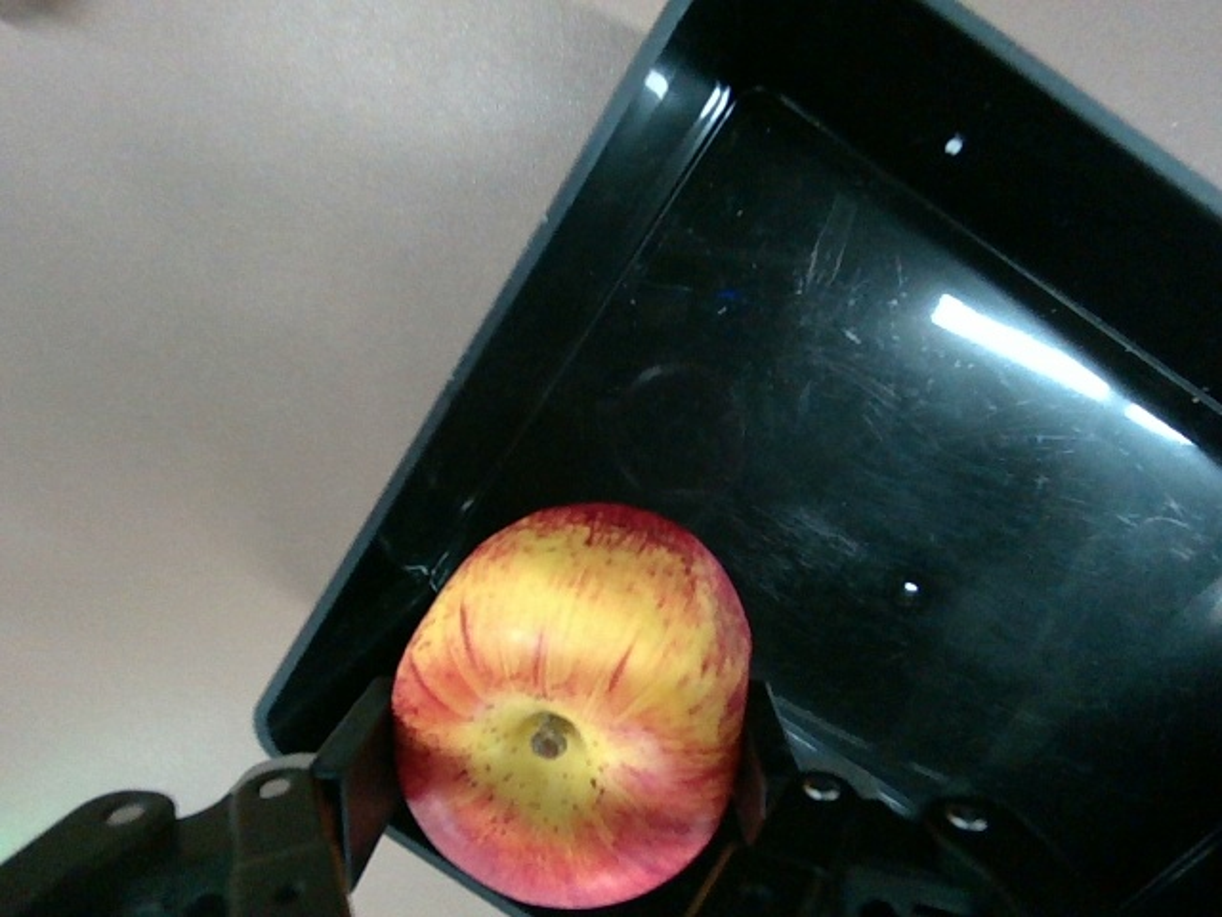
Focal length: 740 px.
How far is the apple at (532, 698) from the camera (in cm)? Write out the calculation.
Actual size ≈ 6.3 cm
Edges: (396, 679), (742, 728)
Size in pixels = √((742 - 396)² + (728 - 679)²) = 349 px
Depth = focal length × actual size / size in pixels = 740 × 6.3 / 349 = 13.4 cm
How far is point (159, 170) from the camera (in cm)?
27.3
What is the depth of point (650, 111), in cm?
16.7
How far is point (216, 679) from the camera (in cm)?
32.9
